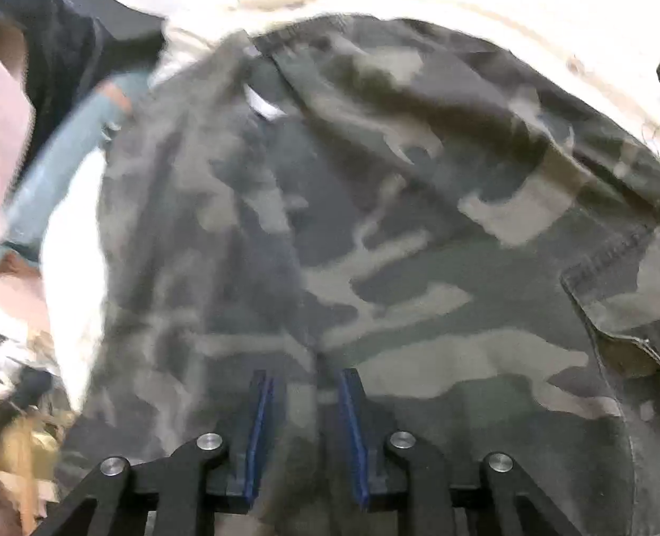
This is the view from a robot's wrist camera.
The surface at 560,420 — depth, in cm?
Depth: 10.4 cm.
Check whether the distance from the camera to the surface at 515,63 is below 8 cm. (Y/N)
N
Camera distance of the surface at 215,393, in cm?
It's 16.9 cm away.
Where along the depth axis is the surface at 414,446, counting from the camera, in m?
0.073 m from the camera.
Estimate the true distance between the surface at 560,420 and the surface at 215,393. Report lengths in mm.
Roughly 180 mm.
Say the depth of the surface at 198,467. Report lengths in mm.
I'd say 63 mm.
